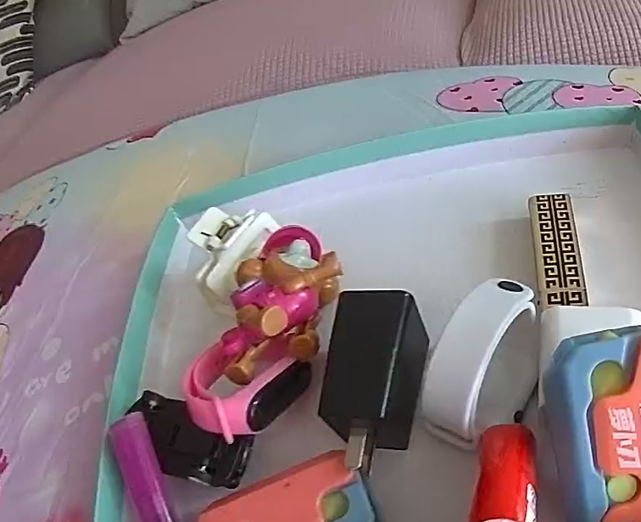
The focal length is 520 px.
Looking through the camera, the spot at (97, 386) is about 29.4 centimetres away.
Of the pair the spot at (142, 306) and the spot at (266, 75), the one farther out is the spot at (266, 75).
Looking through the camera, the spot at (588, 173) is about 26.4 centimetres away.
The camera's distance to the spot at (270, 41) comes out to 59.5 centimetres.
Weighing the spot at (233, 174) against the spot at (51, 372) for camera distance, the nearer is the spot at (51, 372).
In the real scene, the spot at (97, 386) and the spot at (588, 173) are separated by 31.1 centimetres, point to point.
